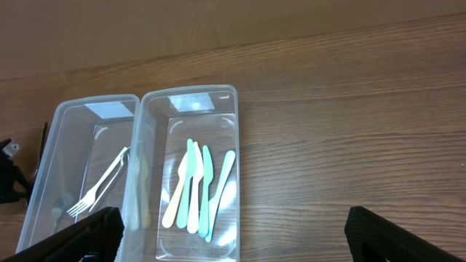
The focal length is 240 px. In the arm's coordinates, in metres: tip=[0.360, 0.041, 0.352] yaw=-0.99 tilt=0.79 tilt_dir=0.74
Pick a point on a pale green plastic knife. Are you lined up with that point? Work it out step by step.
Pale green plastic knife: pixel (183, 208)
Where the gripper would land if lowered vertically: (262, 217)
Gap right in the picture ≈ -0.151 m
Gap up in the picture ≈ 0.014 m
Picture right, in the arm's axes = (cos(yaw), sin(yaw)) = (cos(-0.99), sin(-0.99)) = (0.549, -0.836)
Picture up, in the arm's axes = (-sin(yaw), cos(yaw)) = (0.836, 0.549)
Move = gap right × picture right + gap up × picture up = -0.151 × (0.549, -0.836) + 0.014 × (0.836, 0.549) = (-0.071, 0.134) m
Goal = tip + move = (0.360, 0.041) + (-0.071, 0.134) = (0.289, 0.175) m
Length of the move = √((-0.071)² + 0.134²) = 0.152 m
Lined up (within 0.02 m)? 0.152 ≥ 0.02, so no
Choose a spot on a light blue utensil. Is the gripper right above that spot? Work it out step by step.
Light blue utensil: pixel (230, 156)
Where the gripper would land if lowered vertically: (262, 217)
Gap right in the picture ≈ -0.061 m
Gap up in the picture ≈ 0.115 m
Picture right, in the arm's axes = (cos(yaw), sin(yaw)) = (cos(-0.99), sin(-0.99)) = (0.549, -0.836)
Picture up, in the arm's axes = (-sin(yaw), cos(yaw)) = (0.836, 0.549)
Move = gap right × picture right + gap up × picture up = -0.061 × (0.549, -0.836) + 0.115 × (0.836, 0.549) = (0.063, 0.114) m
Goal = tip + move = (0.360, 0.041) + (0.063, 0.114) = (0.423, 0.155) m
Length of the move = √(0.063² + 0.114²) = 0.130 m
Lined up (within 0.02 m)? 0.130 ≥ 0.02, so no
